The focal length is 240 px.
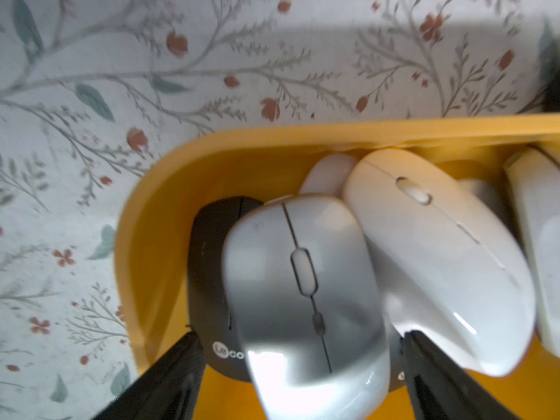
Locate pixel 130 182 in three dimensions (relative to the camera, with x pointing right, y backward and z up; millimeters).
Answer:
(-87, -146, 15)

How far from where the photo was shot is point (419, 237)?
0.279ft

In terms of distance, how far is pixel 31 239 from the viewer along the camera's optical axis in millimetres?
157

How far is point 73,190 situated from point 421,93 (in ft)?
0.683

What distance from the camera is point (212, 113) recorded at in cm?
13.5

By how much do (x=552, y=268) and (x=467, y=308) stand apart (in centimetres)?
4.9

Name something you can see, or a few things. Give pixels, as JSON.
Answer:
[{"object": "storage box", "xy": [153, 203]}]

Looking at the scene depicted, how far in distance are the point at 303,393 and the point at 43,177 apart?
176 mm

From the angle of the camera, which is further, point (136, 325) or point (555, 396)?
point (555, 396)

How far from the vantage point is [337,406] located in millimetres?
84

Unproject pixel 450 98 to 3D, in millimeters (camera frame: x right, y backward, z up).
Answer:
(98, -127, 60)

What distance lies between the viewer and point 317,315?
82mm

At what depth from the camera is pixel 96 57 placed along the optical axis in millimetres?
130

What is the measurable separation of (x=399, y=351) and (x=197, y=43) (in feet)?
0.577

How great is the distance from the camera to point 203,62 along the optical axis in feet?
0.421

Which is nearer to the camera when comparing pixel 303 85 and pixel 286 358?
pixel 286 358

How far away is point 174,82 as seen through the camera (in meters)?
0.131
